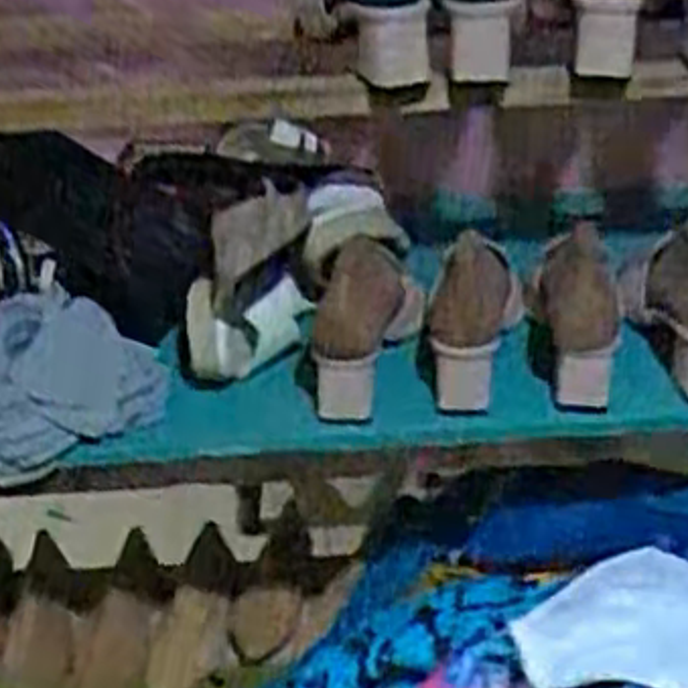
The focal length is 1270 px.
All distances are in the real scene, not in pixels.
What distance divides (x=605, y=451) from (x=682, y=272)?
171 mm

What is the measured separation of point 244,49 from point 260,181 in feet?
0.517

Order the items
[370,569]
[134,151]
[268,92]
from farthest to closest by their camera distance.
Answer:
[370,569] > [134,151] > [268,92]

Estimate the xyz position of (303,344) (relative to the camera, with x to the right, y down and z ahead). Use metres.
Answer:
(-0.035, 0.001, 1.110)

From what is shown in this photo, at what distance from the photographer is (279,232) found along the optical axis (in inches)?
42.15

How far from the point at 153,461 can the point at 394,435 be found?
0.204 metres

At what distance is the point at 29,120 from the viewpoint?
3.794ft

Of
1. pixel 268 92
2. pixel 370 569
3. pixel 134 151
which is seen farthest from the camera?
pixel 370 569

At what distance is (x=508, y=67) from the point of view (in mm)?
1088

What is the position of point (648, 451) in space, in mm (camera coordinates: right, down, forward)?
(267, 94, 1104)

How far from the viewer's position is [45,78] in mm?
1148

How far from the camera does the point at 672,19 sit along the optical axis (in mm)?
1093

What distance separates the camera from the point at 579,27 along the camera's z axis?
40.23 inches

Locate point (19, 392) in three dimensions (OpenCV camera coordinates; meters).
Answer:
(-0.268, 0.042, 1.065)

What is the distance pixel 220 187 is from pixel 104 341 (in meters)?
0.178

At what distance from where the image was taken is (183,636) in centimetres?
138.4

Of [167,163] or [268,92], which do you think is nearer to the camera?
[268,92]

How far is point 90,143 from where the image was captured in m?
1.130

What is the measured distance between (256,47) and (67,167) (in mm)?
221

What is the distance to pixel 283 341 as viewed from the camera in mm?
1110

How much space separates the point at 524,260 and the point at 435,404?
18.2cm
